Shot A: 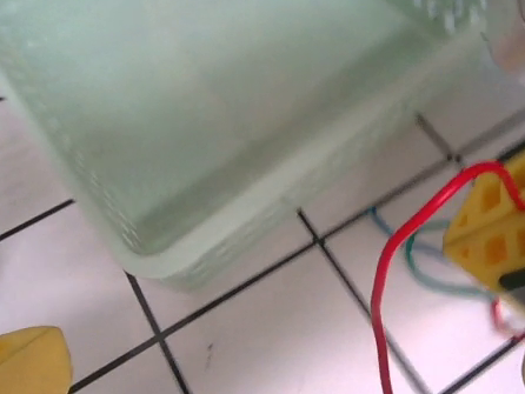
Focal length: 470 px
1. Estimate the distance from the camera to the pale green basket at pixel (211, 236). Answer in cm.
18.3
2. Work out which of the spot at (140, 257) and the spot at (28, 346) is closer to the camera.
spot at (28, 346)
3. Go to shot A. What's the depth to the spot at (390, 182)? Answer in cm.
27.5
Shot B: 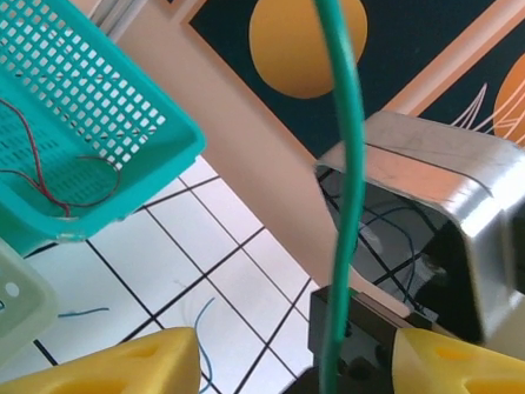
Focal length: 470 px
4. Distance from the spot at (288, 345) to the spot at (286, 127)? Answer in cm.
32.6
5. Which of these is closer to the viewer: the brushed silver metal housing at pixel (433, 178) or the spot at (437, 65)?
brushed silver metal housing at pixel (433, 178)
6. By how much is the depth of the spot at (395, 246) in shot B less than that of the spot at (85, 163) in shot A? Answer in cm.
18.8
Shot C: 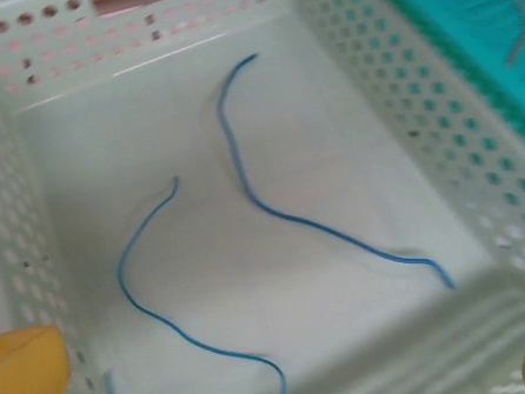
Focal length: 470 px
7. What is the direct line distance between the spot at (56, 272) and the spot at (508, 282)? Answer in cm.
26.8
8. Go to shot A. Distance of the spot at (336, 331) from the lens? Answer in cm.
24.3
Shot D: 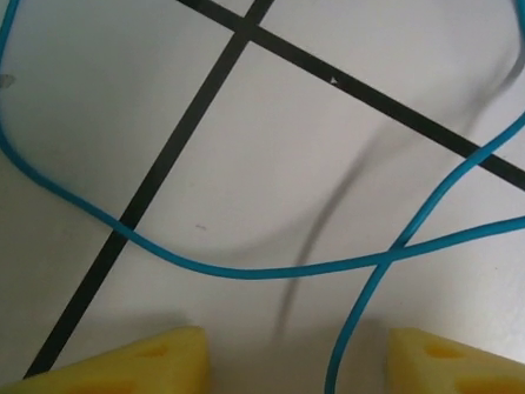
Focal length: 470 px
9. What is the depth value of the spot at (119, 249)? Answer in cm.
10.1
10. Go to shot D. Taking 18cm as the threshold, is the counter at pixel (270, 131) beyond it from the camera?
No
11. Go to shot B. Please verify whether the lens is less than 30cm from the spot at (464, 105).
No
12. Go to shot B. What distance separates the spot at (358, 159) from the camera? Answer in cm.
7.0
